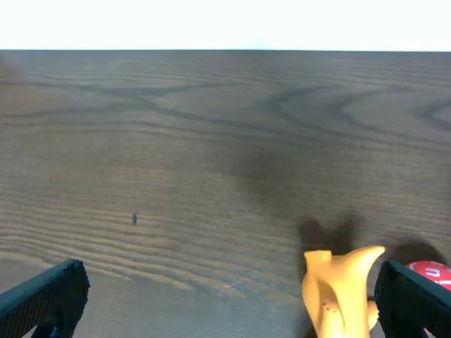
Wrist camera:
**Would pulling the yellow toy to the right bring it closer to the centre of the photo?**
no

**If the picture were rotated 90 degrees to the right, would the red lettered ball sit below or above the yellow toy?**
below

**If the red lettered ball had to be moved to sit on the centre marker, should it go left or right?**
left

